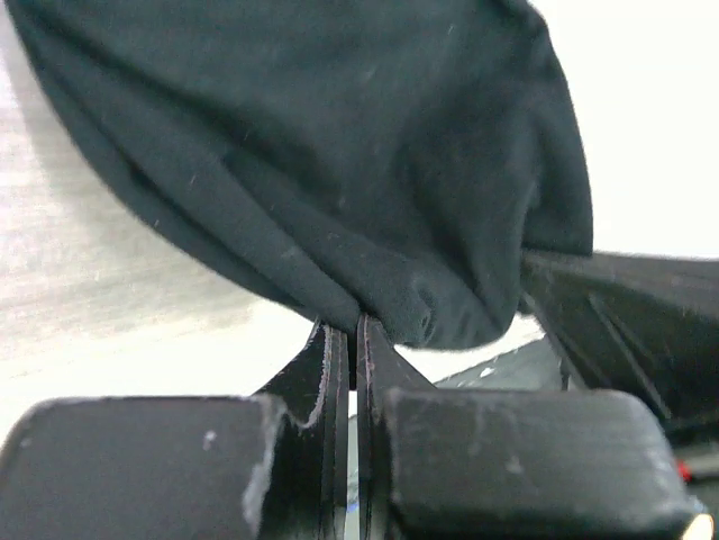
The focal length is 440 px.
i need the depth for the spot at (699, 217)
45.2 cm
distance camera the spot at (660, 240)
41.4 cm
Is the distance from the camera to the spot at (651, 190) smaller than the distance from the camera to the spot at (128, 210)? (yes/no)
no
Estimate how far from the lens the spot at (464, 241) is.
17.6 cm
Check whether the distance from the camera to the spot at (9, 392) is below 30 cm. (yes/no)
yes
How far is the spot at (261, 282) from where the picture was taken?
16.1 cm
